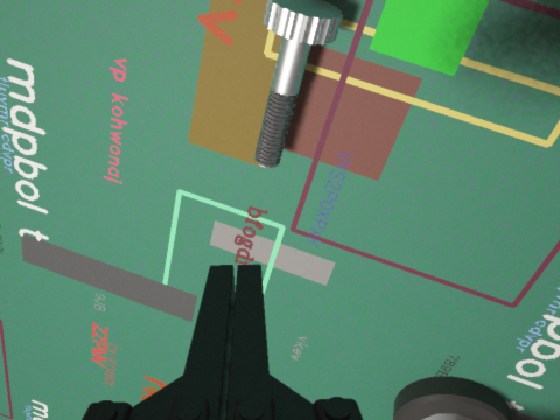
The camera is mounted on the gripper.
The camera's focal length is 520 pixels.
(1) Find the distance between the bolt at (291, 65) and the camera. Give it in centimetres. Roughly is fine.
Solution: About 27 centimetres
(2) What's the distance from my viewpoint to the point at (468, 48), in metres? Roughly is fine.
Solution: About 0.27 metres
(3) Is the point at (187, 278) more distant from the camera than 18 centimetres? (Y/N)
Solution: Y
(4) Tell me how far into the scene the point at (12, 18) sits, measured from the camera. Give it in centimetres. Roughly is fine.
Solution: About 32 centimetres
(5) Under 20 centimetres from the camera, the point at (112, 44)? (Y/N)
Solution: N
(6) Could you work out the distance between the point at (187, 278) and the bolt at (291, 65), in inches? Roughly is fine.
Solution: About 8 inches
